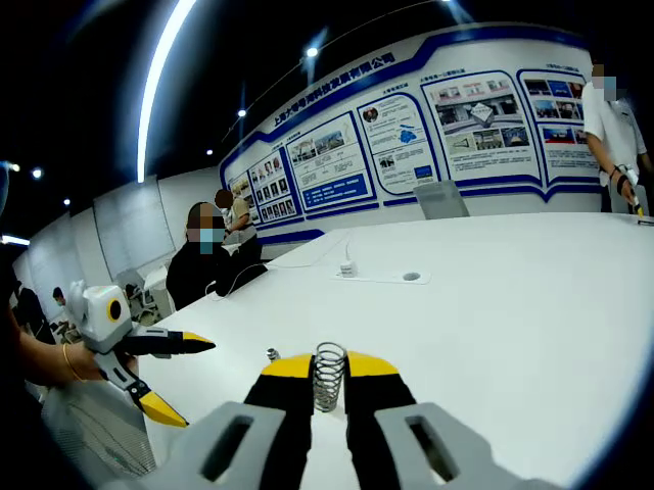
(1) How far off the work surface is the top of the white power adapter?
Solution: 4.0 cm
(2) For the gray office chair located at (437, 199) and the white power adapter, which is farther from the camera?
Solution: The gray office chair
